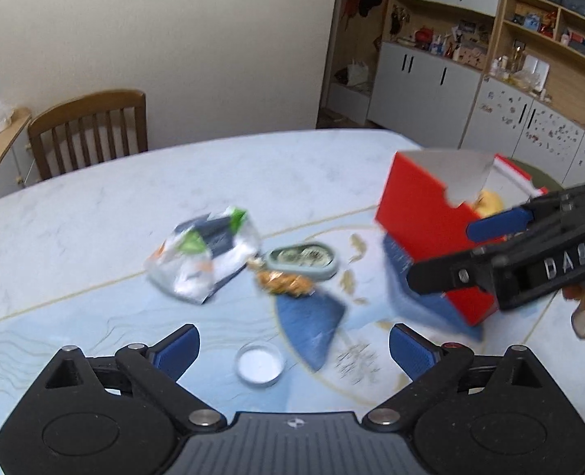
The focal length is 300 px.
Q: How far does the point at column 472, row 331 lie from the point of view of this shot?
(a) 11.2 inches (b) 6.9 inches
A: (a) 11.2 inches
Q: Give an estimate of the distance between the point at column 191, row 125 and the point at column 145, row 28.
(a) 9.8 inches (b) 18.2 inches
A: (b) 18.2 inches
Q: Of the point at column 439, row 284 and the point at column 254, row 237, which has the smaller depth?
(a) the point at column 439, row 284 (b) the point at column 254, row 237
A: (a) the point at column 439, row 284
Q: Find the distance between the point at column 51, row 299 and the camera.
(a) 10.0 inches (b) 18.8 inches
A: (a) 10.0 inches
